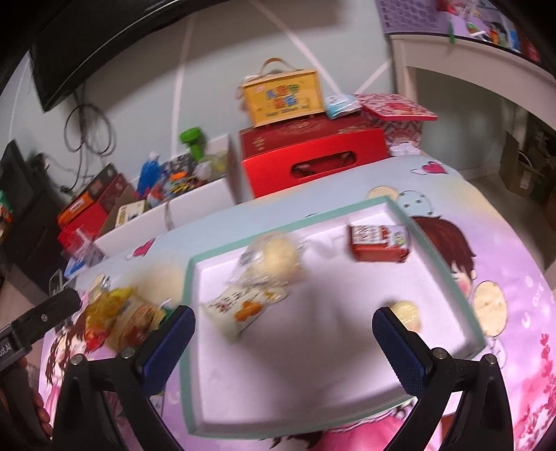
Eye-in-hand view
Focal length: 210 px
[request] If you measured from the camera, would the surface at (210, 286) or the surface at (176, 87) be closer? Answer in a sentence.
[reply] It looks like the surface at (210, 286) is nearer.
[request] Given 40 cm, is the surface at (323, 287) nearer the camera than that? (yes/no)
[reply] Yes
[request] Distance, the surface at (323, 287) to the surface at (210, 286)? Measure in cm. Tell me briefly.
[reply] Roughly 14.9 cm in a straight line.
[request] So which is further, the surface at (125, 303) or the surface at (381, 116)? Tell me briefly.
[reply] Looks like the surface at (381, 116).
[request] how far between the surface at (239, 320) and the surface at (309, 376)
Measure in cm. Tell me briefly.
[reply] About 9.0 cm, straight-line.
